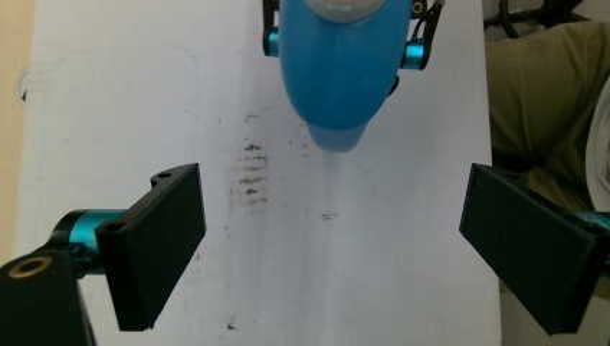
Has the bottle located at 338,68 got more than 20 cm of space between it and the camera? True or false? false
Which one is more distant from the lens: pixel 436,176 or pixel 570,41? pixel 570,41
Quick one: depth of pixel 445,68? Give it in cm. 31.8 cm
